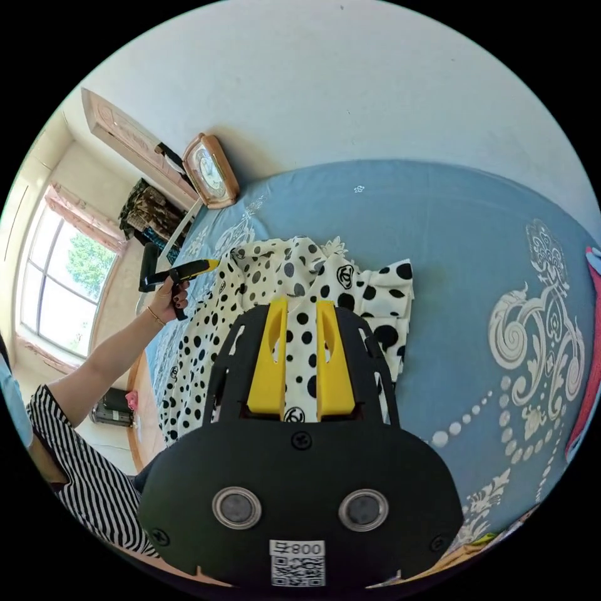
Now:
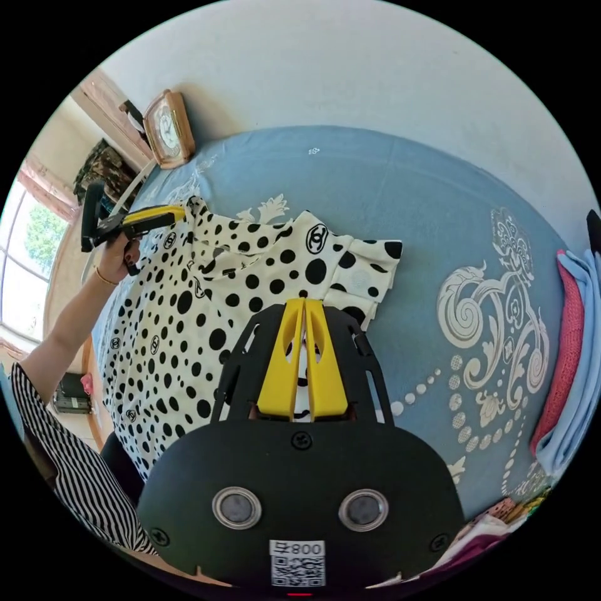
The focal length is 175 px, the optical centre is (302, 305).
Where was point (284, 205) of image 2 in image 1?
[343, 247]
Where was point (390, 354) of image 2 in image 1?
[449, 381]
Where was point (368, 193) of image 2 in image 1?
[417, 229]
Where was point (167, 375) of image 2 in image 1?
hidden
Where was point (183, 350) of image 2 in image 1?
hidden
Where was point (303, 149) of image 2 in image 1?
[348, 187]
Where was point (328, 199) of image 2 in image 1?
[382, 239]
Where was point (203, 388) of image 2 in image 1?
hidden
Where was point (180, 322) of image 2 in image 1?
hidden
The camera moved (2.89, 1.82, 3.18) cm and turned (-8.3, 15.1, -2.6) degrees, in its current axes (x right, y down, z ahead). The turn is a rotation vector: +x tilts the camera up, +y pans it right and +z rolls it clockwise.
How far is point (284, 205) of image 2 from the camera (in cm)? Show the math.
Same point in image 1: (343, 247)
Lens distortion: too large to triangulate
Depth ≈ 25.9 cm
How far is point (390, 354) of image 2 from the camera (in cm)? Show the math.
Same point in image 1: (449, 381)
Lens distortion: too large to triangulate
Depth ≈ 17.0 cm
